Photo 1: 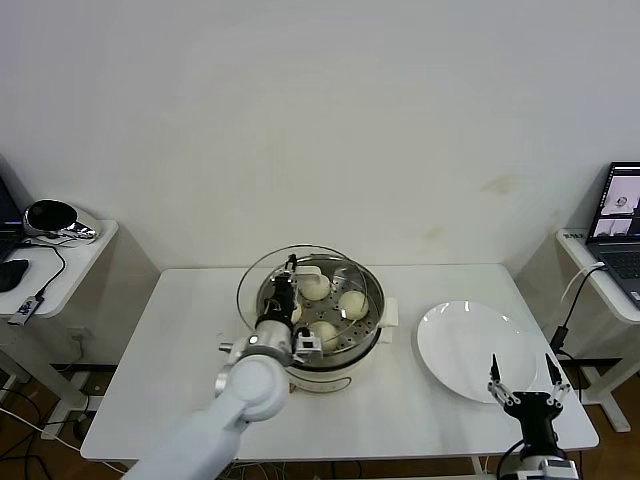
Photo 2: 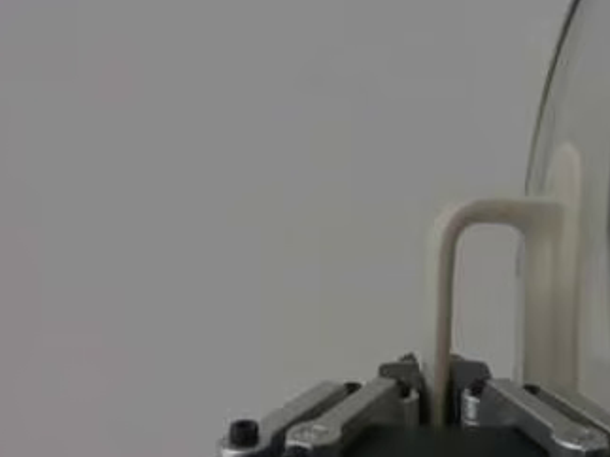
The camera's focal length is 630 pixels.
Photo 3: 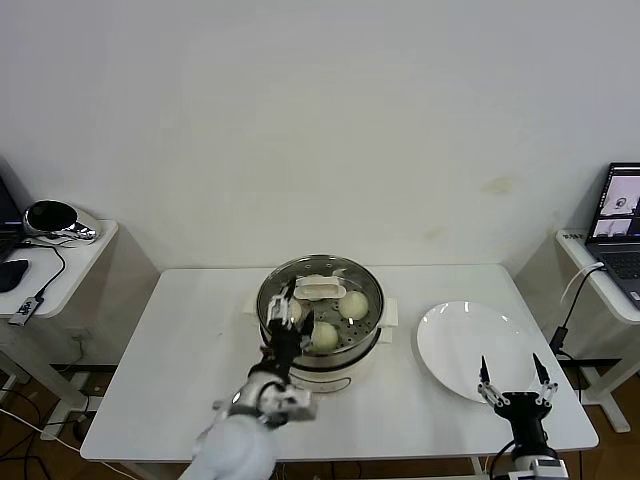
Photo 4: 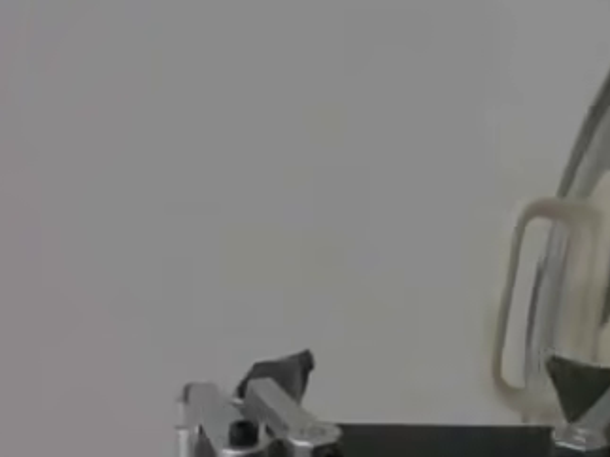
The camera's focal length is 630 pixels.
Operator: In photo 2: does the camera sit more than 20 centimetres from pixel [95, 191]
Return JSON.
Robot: {"answer": true}
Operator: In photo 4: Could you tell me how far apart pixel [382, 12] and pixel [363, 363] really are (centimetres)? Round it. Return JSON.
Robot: {"answer_cm": 34}
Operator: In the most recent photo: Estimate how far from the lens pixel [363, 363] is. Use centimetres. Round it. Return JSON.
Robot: {"answer_cm": 57}
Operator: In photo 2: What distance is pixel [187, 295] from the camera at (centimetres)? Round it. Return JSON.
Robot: {"answer_cm": 53}
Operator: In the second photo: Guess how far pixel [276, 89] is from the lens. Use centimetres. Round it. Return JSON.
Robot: {"answer_cm": 54}
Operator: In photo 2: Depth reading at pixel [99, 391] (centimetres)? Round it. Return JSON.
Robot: {"answer_cm": 54}
